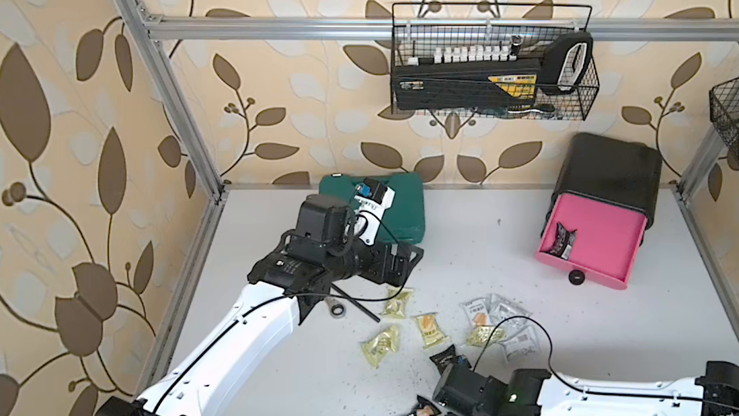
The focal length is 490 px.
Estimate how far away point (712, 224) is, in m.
1.192
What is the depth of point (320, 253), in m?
0.620
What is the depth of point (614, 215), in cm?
95.9
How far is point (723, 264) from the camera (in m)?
1.140
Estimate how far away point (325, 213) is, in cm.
61.3
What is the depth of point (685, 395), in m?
0.479
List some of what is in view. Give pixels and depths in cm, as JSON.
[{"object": "white cookie packet orange print", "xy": [477, 309], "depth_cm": 99.3}, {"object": "black tool box in basket", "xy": [452, 78], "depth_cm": 83.4}]
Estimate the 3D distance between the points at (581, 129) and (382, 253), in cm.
65.1
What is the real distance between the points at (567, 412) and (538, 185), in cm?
77.5
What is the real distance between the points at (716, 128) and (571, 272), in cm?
37.1
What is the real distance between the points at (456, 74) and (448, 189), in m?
0.460
